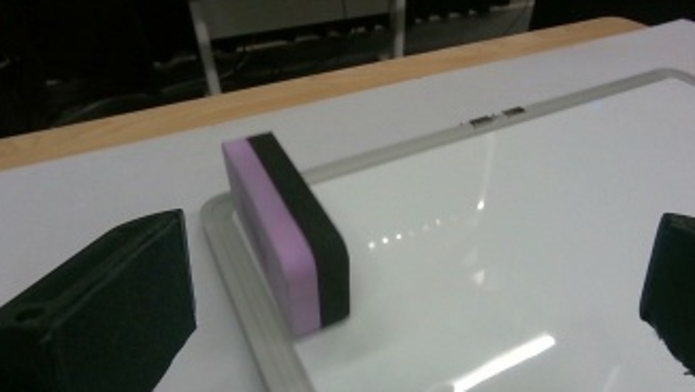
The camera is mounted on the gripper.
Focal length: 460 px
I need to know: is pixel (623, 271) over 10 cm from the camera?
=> Yes.
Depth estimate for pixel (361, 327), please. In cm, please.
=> 21.4
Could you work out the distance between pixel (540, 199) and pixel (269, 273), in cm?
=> 17.4
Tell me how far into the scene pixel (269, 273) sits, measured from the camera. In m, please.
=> 0.219
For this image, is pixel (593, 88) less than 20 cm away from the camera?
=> No.
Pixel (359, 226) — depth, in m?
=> 0.269
